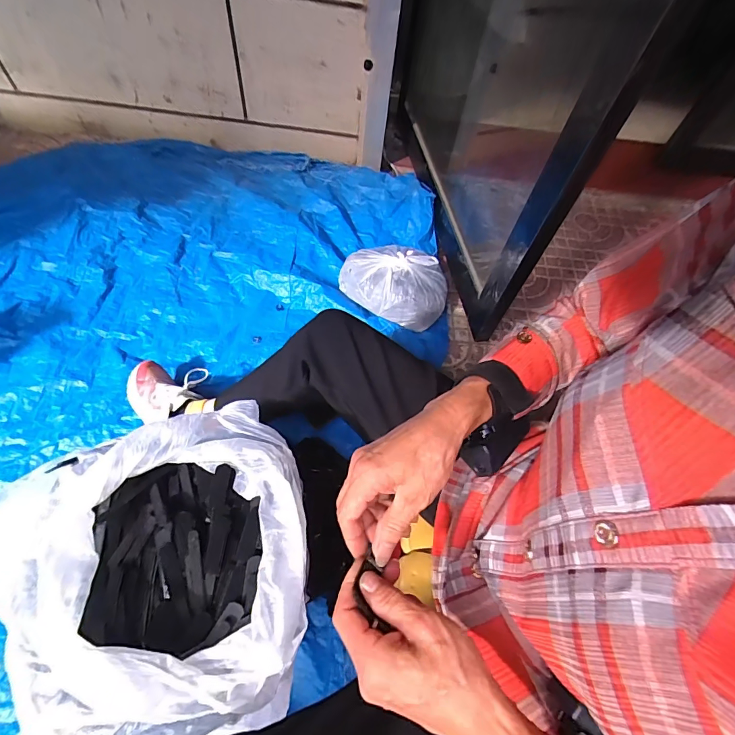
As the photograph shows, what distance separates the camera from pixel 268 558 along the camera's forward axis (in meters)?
0.40

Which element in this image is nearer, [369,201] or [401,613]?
[401,613]

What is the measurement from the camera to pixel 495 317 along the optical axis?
856 mm

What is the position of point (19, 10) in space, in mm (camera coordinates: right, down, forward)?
(-834, -855, 957)

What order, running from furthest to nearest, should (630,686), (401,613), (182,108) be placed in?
(182,108), (401,613), (630,686)

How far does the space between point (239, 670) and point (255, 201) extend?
1120mm

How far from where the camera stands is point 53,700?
36.4cm

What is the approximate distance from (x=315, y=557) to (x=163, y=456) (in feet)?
1.29

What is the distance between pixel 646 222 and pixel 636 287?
141.7 centimetres

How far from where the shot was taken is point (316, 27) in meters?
1.02

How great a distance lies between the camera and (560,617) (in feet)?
0.72

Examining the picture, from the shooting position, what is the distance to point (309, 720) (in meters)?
0.33

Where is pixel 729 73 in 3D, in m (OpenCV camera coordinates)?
(1.204, -0.977, 1.330)

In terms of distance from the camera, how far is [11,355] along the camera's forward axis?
0.90m

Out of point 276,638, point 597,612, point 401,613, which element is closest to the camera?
point 597,612

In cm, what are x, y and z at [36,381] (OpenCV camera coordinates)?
(-70.5, 3.1, 85.0)

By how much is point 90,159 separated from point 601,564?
1421mm

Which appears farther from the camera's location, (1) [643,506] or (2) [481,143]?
(2) [481,143]

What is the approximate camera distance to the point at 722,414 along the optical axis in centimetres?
18.0

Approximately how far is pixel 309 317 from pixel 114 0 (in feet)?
2.81

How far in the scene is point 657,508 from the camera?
0.19 metres

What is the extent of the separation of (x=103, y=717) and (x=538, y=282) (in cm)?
125.7

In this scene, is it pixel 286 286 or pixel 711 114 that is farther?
pixel 711 114
